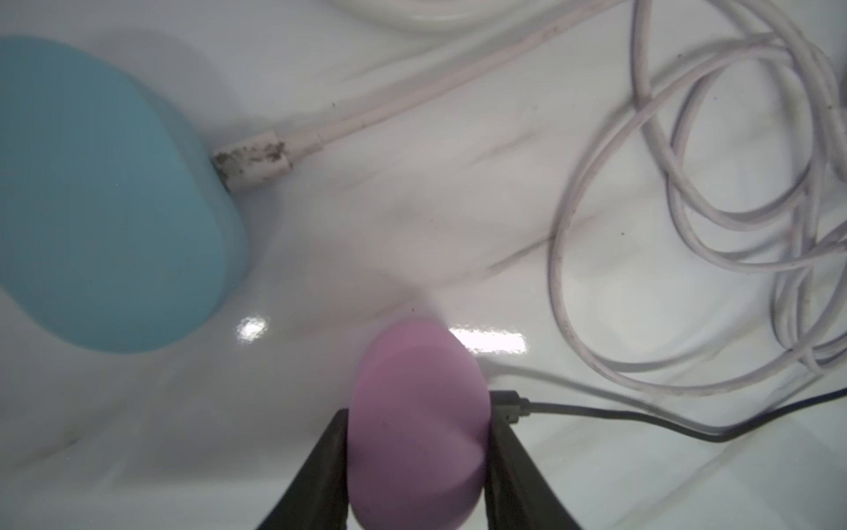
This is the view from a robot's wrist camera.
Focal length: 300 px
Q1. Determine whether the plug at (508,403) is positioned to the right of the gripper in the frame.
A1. yes

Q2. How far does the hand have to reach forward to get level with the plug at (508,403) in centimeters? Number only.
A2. 1.1

